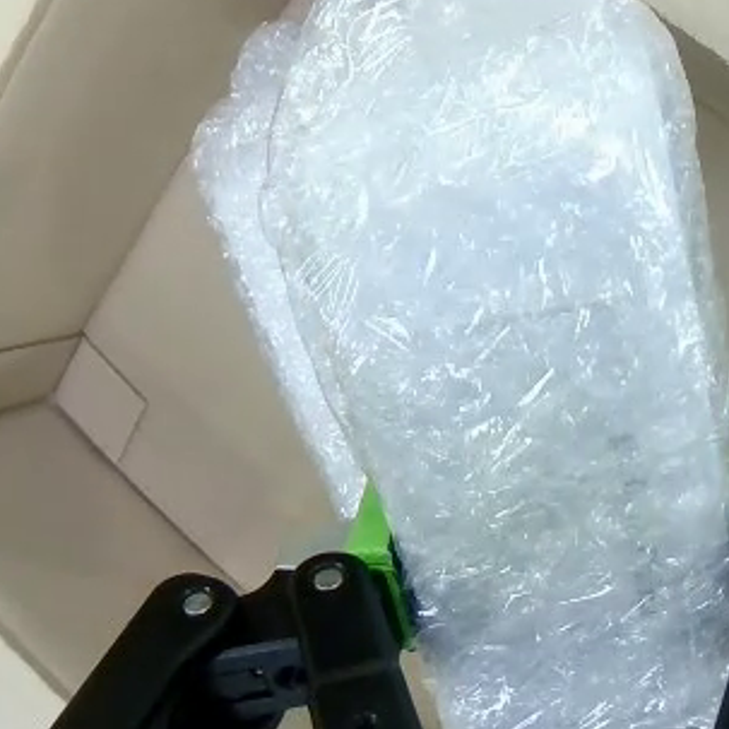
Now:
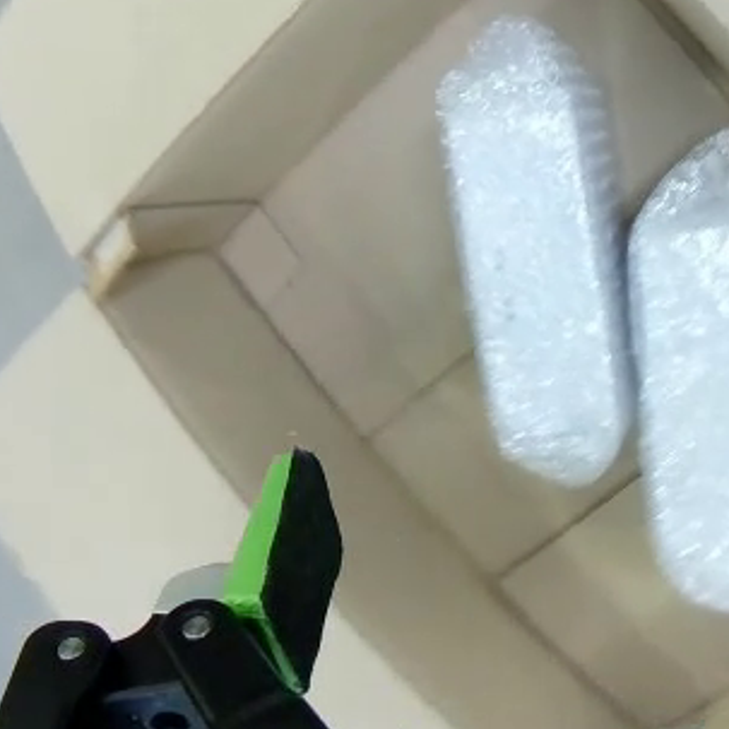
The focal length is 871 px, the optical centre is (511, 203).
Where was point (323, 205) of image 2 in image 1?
[154, 325]
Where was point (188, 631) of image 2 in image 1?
on the gripper
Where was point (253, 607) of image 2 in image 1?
on the gripper
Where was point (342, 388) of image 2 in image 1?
[227, 547]
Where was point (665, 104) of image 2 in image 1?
hidden
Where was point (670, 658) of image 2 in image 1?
out of view
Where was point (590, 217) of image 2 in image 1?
hidden
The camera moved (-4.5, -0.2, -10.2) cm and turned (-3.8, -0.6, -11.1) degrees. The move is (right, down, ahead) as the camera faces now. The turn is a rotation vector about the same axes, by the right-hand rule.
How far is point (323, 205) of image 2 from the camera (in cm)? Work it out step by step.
Same point in image 1: (154, 325)
Lens distortion: too large to triangulate
Depth ≈ 41.4 cm
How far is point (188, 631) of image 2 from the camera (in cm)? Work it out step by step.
Same point in image 1: it moves with the camera, so can't triangulate
Depth ≈ 9.1 cm
